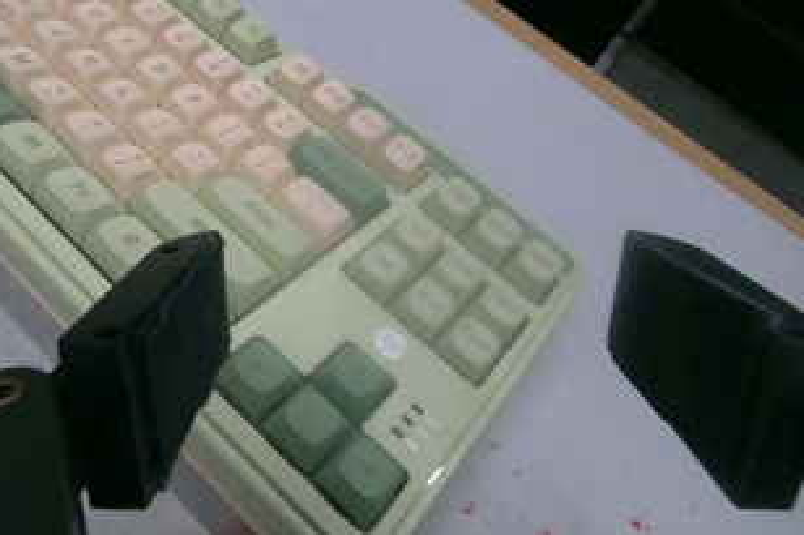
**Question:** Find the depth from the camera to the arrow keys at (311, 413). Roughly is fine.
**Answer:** about 15 centimetres

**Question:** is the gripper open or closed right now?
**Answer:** it's open

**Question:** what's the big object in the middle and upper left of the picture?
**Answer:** it's a computer keyboard with green and pink keys.

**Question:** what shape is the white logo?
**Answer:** the logo is round, like a circle.

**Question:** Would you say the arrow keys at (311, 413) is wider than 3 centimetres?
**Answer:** no

